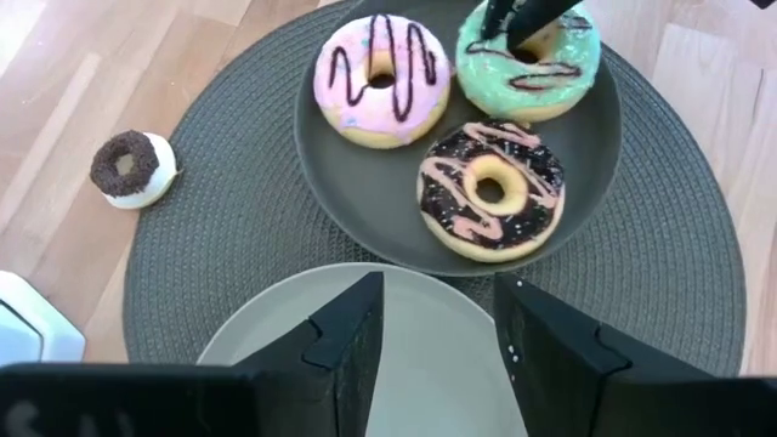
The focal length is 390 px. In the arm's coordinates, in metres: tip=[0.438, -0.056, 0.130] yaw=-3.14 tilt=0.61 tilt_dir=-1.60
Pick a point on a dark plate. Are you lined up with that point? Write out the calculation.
Dark plate: pixel (363, 208)
Where the gripper would land, going straight down: (405, 310)
Gap right in the image ≈ -0.025 m
Gap up in the image ≈ 0.060 m
Image right, in the arm's axes = (cos(yaw), sin(yaw)) = (cos(-3.14), sin(-3.14)) = (-1.000, -0.002)
Image up, in the arm's axes = (-sin(yaw), cos(yaw)) = (0.002, -1.000)
Move = gap right × image right + gap up × image up = -0.025 × (-1.000, -0.002) + 0.060 × (0.002, -1.000) = (0.025, -0.060) m
New position = tip + move = (0.438, -0.056) + (0.025, -0.060) = (0.463, -0.116) m
Distance to move = √(0.025² + (-0.060)²) = 0.065 m
Lined up (within 0.02 m)? 0.065 ≥ 0.02, so no
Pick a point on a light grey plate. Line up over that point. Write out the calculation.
Light grey plate: pixel (418, 363)
Where the gripper would land, going straight down: (405, 310)
Gap right in the image ≈ 0.007 m
Gap up in the image ≈ -0.029 m
Image right, in the arm's axes = (cos(yaw), sin(yaw)) = (cos(-3.14), sin(-3.14)) = (-1.000, -0.002)
Image up, in the arm's axes = (-sin(yaw), cos(yaw)) = (0.002, -1.000)
Move = gap right × image right + gap up × image up = 0.007 × (-1.000, -0.002) + (-0.029) × (0.002, -1.000) = (-0.007, 0.029) m
New position = tip + move = (0.438, -0.056) + (-0.007, 0.029) = (0.431, -0.027) m
Distance to move = √((-0.007)² + 0.029²) = 0.030 m
Lined up already (within 0.02 m)? 0.030 ≥ 0.02, so no
